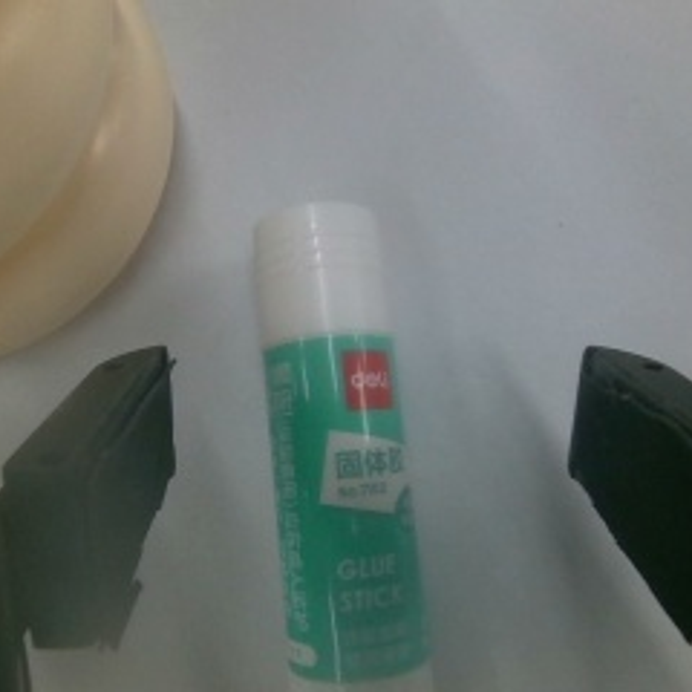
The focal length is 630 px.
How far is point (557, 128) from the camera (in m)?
0.138
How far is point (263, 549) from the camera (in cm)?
12.9
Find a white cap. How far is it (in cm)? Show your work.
Position in the image: (315, 240)
Endpoints: (311, 207), (324, 333)
Size in the image = √((324 - 311)² + (333 - 207)²) = 127 px
True size ≈ 2.4 cm
Depth = focal length · true size / size in the image = 630 · 2.4 / 127 = 11.9 cm
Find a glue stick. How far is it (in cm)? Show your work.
Position in the image: (350, 555)
Endpoints: (271, 456), (406, 444)
Size in the image = √((406 - 271)² + (456 - 444)²) = 136 px
True size ≈ 2.4 cm
Depth = focal length · true size / size in the image = 630 · 2.4 / 136 = 11.1 cm
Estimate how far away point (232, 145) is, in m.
0.147
